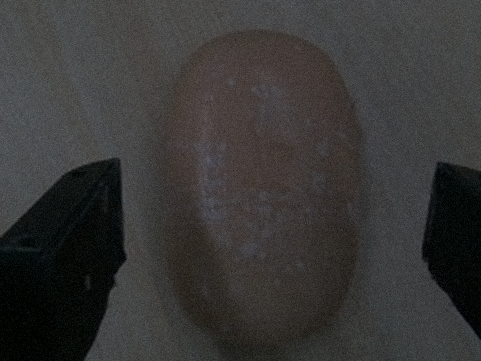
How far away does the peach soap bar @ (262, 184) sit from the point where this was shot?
4.9 in
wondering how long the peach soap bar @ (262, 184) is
3.6 in
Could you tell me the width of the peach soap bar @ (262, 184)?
2.2 in
